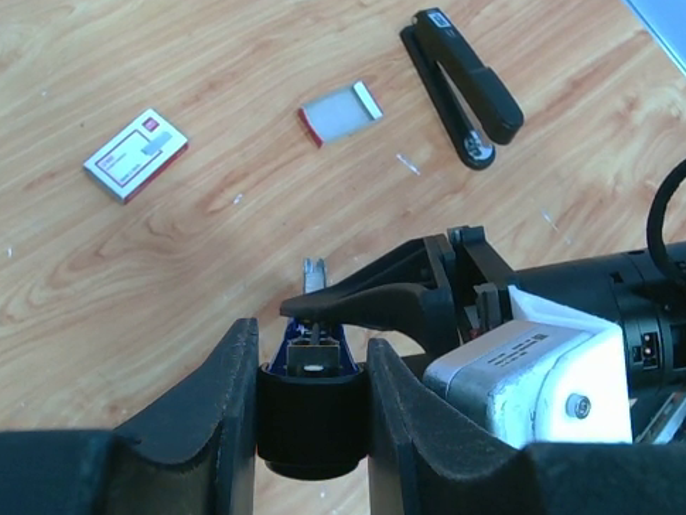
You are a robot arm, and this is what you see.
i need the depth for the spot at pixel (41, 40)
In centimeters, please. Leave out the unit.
42.1
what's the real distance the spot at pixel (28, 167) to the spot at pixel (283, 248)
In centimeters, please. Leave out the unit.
19.4
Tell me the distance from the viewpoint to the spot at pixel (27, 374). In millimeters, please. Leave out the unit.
352
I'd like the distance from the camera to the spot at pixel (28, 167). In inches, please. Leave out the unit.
15.4
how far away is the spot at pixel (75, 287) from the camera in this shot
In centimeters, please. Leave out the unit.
37.8
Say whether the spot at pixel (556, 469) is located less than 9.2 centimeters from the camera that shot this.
yes
